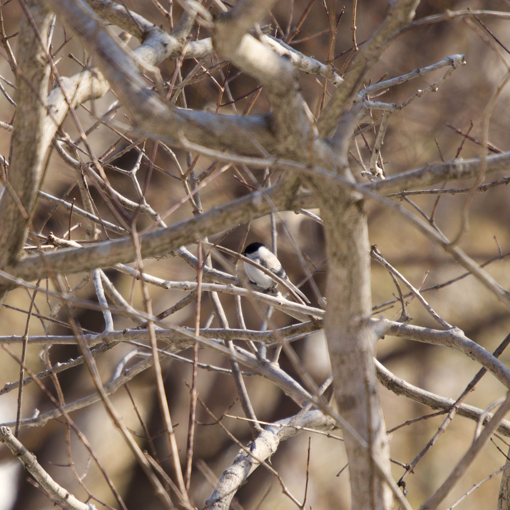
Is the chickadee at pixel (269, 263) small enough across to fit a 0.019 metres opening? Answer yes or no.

no

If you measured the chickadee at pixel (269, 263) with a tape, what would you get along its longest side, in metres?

About 0.115 metres.

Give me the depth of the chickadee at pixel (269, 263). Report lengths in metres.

That's 0.955 metres.

